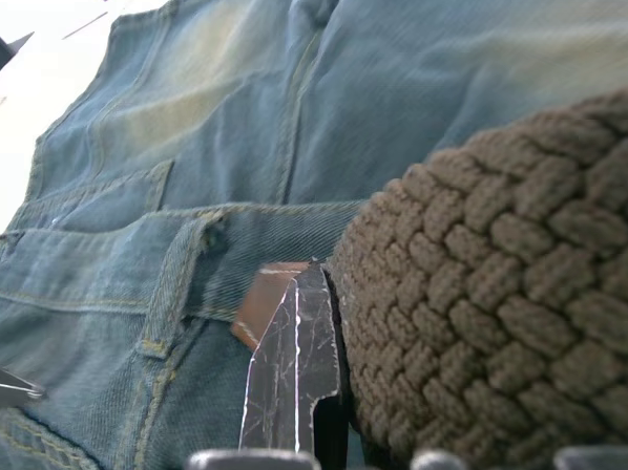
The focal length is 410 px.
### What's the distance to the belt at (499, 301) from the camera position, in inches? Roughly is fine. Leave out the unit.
2

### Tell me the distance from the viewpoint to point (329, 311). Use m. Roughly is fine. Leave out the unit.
0.08

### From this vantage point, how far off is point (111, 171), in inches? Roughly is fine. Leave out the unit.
11

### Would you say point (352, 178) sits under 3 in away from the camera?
no

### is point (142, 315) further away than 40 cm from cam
no

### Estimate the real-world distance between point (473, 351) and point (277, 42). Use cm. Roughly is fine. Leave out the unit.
23

